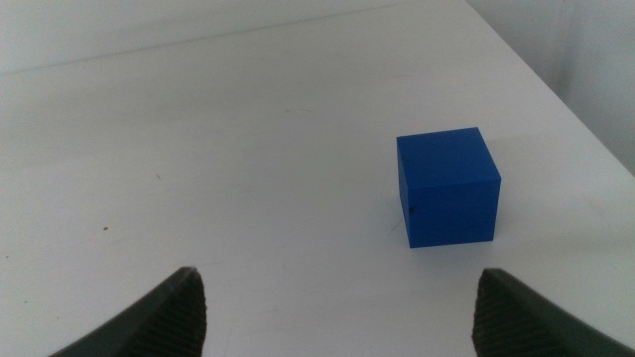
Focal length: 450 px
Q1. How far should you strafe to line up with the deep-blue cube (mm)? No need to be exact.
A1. right by 66 mm

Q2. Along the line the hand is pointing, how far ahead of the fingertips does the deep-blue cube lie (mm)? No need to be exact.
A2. approximately 137 mm

